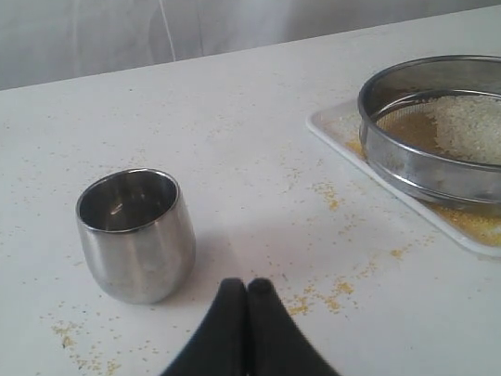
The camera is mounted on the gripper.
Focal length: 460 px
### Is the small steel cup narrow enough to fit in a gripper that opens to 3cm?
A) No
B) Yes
A)

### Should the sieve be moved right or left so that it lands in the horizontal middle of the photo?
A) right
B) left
B)

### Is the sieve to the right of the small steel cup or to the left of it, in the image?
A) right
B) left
A)

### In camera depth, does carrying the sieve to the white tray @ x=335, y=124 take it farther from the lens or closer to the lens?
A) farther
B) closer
A)

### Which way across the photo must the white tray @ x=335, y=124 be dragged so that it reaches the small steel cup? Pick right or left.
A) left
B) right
A)

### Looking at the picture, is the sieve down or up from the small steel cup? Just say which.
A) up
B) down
A)

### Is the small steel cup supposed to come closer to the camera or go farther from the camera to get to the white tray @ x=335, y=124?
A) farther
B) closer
A)

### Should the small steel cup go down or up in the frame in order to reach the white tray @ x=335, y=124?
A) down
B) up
B)

